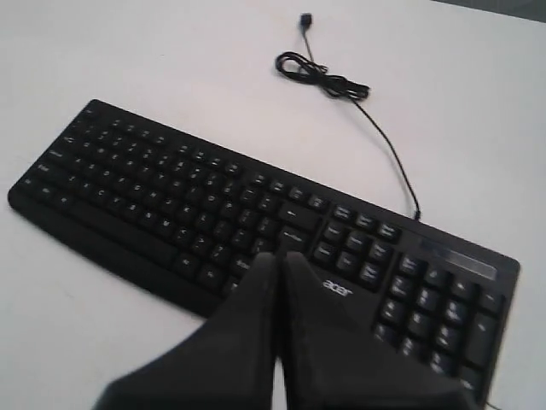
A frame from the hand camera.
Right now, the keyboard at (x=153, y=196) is 28.6 cm from the gripper tips.
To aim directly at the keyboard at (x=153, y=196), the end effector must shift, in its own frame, down.
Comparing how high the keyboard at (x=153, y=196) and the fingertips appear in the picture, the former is higher.
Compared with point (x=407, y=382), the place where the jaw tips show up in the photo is higher.
